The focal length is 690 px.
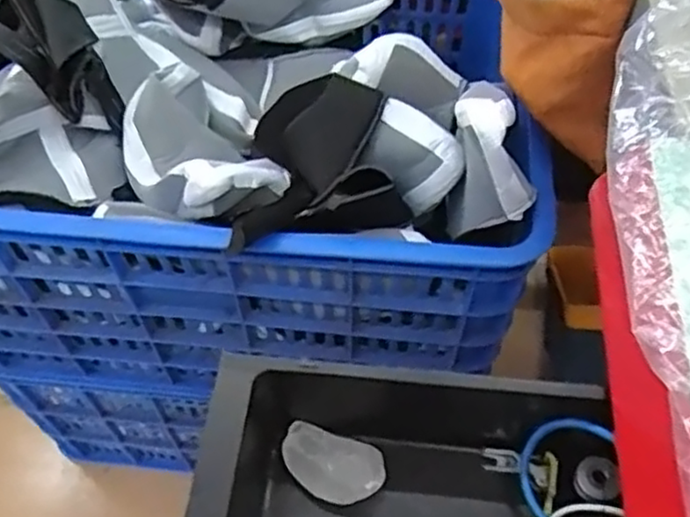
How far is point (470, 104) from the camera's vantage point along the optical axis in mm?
477

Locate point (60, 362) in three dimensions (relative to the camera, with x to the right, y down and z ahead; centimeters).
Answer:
(-30.6, 11.1, 73.9)

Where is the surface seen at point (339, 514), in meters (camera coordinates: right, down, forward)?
(-0.002, 0.121, 0.325)

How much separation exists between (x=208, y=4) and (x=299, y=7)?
4.45 inches

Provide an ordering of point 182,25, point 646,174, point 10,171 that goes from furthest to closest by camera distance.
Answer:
point 182,25
point 10,171
point 646,174

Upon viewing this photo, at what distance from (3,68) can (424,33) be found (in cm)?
44.7

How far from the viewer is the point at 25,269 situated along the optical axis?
0.585 meters

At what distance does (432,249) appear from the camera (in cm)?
50.6

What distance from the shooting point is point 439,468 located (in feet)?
1.110

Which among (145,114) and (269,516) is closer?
(269,516)

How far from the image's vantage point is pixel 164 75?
64.4cm

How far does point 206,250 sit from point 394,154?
0.161 meters

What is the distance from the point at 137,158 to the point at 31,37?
143mm

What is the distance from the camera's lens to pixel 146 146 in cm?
61.9

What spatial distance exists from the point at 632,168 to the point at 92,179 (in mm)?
454

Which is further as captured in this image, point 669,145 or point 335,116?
point 335,116

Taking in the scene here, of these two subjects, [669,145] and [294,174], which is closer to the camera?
[669,145]

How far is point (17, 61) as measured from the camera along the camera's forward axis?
0.592 metres

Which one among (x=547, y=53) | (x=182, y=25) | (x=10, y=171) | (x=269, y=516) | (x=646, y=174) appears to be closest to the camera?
(x=646, y=174)

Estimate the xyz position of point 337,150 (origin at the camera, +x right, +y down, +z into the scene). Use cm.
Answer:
(-0.6, -8.2, 52.5)

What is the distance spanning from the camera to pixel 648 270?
0.904ft

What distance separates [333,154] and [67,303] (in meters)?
0.290

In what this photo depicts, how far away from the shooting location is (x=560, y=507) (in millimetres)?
317
